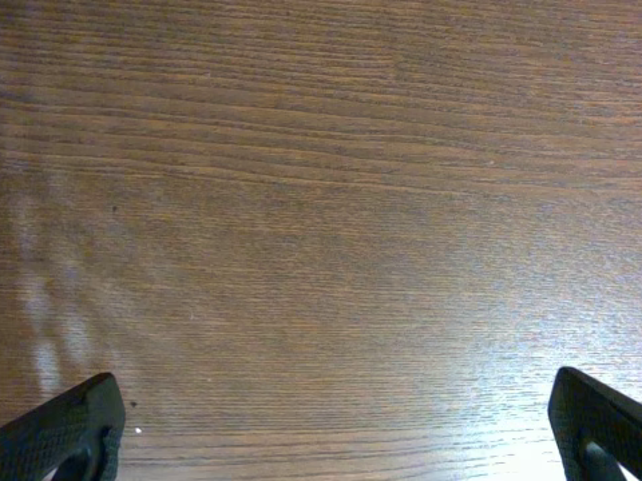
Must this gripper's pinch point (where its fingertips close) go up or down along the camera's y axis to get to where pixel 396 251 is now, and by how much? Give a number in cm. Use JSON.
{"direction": "up", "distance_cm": 2.8}

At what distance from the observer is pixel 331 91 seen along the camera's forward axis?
0.206 meters

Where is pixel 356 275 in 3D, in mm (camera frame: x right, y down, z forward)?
(19, 18, 225)

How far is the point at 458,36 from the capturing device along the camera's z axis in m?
0.201

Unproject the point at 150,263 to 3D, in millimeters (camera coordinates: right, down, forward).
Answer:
(-86, 12, 223)

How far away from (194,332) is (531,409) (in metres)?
0.194

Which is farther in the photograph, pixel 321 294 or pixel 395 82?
pixel 321 294

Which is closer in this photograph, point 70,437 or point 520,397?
point 70,437

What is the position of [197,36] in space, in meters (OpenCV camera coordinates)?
(-0.056, -0.093, 0.201)

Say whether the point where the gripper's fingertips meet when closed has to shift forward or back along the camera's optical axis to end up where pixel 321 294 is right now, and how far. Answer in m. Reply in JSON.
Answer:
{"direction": "forward", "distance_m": 0.132}

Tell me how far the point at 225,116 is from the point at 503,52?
5.36 inches

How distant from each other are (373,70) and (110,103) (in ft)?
0.409

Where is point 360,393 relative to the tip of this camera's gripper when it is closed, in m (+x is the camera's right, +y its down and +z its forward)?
(0.019, 0.051, 0.144)

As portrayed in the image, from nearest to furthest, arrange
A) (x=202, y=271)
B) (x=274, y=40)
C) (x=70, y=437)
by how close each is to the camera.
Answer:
(x=70, y=437) → (x=274, y=40) → (x=202, y=271)

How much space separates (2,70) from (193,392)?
0.593ft

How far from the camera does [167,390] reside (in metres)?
0.237

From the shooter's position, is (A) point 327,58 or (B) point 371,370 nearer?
(A) point 327,58

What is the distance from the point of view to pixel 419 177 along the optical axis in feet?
0.704

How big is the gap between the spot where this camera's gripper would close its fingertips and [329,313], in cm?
13.4

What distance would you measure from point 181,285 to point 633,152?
0.240m

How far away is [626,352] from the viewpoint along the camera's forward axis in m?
0.236

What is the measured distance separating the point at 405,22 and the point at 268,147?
0.286 ft

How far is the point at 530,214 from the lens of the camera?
21.9 cm

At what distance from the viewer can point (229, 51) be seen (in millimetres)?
202

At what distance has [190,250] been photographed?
221 millimetres

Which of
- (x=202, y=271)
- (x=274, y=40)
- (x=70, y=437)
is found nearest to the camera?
(x=70, y=437)

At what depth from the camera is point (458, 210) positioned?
0.218m
